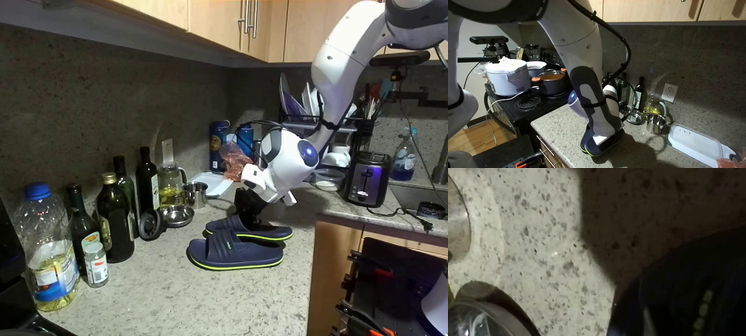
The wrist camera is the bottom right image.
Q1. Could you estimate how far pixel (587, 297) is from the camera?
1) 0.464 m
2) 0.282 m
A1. 2

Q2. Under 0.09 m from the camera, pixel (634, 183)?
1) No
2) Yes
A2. 1

